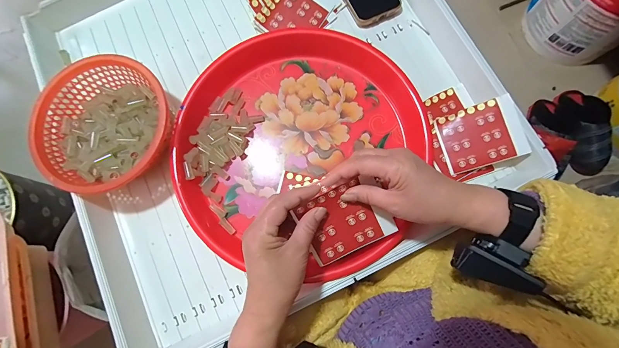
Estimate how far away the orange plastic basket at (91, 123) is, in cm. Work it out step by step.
Edges: (30, 123), (171, 123)
Actual size ≈ 18.9 cm
Apparent size = 171 - 30 = 141 px
Focal length ≈ 290 px
Depth = focal length · actual size / apparent size = 290 · 18.9 / 141 = 38.9 cm
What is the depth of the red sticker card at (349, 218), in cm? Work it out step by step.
Edges: (314, 259), (393, 217)
Actual size ≈ 9.8 cm
Apparent size = √((393 - 314)² + (259 - 217)²) = 89 px
Depth = focal length · actual size / apparent size = 290 · 9.8 / 89 = 31.9 cm
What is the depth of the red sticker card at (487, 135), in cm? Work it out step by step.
Edges: (440, 148), (519, 121)
Actual size ≈ 11.0 cm
Apparent size = √((519 - 440)² + (148 - 121)²) = 83 px
Depth = focal length · actual size / apparent size = 290 · 11.0 / 83 = 38.4 cm
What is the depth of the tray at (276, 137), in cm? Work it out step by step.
Edges: (171, 155), (433, 155)
Actual size ≈ 35.3 cm
Apparent size = 433 - 171 = 262 px
Depth = focal length · actual size / apparent size = 290 · 35.3 / 262 = 39.1 cm
